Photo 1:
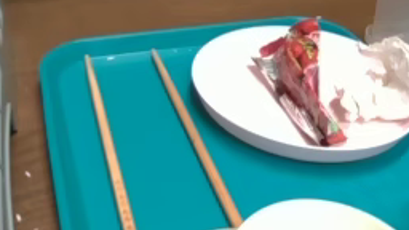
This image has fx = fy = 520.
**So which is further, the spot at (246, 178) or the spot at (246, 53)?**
the spot at (246, 53)

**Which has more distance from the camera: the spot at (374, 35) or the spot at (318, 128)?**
the spot at (374, 35)

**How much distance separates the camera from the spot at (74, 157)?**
around 14.3 in

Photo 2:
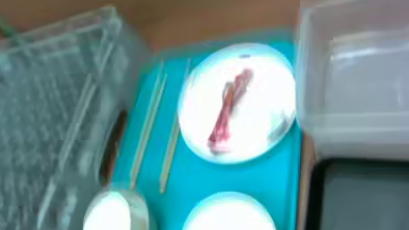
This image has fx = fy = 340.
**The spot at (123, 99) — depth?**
around 24.8 in

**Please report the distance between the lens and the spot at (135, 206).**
around 17.1 in

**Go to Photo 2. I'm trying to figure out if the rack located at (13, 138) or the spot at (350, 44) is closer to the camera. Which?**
the spot at (350, 44)

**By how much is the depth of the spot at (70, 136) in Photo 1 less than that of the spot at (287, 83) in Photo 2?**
4.3 in

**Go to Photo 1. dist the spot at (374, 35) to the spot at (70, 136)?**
around 12.5 in

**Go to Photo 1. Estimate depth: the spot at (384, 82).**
around 17.2 in

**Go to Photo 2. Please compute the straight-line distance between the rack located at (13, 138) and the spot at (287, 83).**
around 24.4 in

